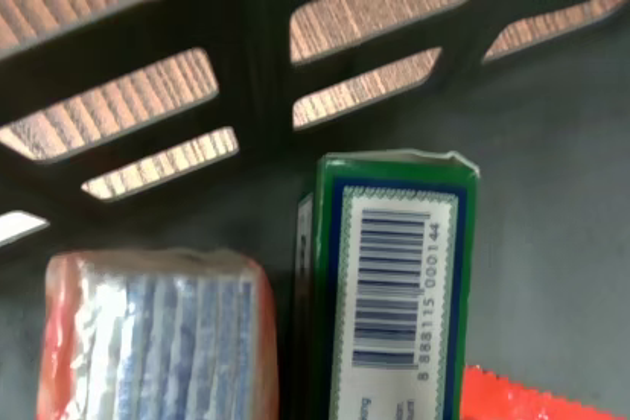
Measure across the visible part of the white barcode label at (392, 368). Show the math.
Actual span ≈ 1.7 cm
Edge pixels: (334, 366), (445, 371)
Span in the image = √((445 - 334)² + (371 - 366)²) = 111 px
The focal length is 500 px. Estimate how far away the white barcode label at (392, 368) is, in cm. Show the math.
Depth = focal length × actual span / span in the image = 500 × 1.7 / 111 = 7.7 cm
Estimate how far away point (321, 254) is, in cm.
7.4
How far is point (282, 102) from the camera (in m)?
0.078
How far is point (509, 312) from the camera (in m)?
0.110
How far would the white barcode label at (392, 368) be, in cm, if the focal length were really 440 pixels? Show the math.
Depth = focal length × actual span / span in the image = 440 × 1.7 / 111 = 6.7 cm
